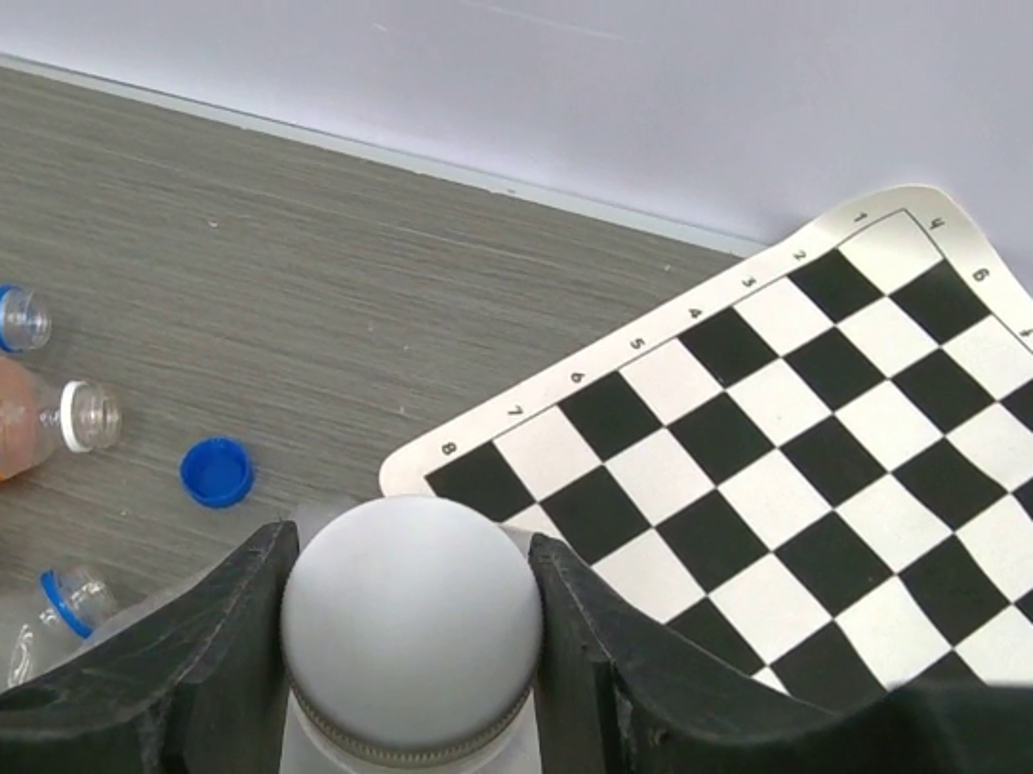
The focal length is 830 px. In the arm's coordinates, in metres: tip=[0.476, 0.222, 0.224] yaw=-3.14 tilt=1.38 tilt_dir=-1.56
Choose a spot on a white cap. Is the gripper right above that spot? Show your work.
White cap: at (410, 611)
Where the gripper would land: (412, 553)
Error right in the image ~ 0.000 m
Error up in the image ~ -0.018 m
Image right, in the arm's axes = (cos(yaw), sin(yaw)) = (cos(-3.14), sin(-3.14)) = (-1.000, -0.002)
Image up, in the arm's axes = (-sin(yaw), cos(yaw)) = (0.002, -1.000)
Move = error right * image right + error up * image up = 0.000 * (-1.000, -0.002) + (-0.018) * (0.002, -1.000) = (0.000, 0.018) m
Goal = tip + move = (0.476, 0.222) + (0.000, 0.018) = (0.476, 0.240) m
Length of the move = sqrt(0.000**2 + 0.018**2) = 0.018 m
Lined up (within 0.02 m)? 0.018 < 0.02, so yes
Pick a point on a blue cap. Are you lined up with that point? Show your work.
Blue cap: at (214, 471)
Where the gripper would land: (412, 553)
Error right in the image ~ -0.094 m
Error up in the image ~ 0.116 m
Image right, in the arm's axes = (cos(yaw), sin(yaw)) = (cos(-3.14), sin(-3.14)) = (-1.000, -0.002)
Image up, in the arm's axes = (-sin(yaw), cos(yaw)) = (0.002, -1.000)
Move = error right * image right + error up * image up = -0.094 * (-1.000, -0.002) + 0.116 * (0.002, -1.000) = (0.094, -0.116) m
Goal = tip + move = (0.476, 0.222) + (0.094, -0.116) = (0.570, 0.106) m
Length of the move = sqrt(0.094**2 + (-0.116)**2) = 0.149 m
Lined up (within 0.02 m)? 0.149 >= 0.02, so no
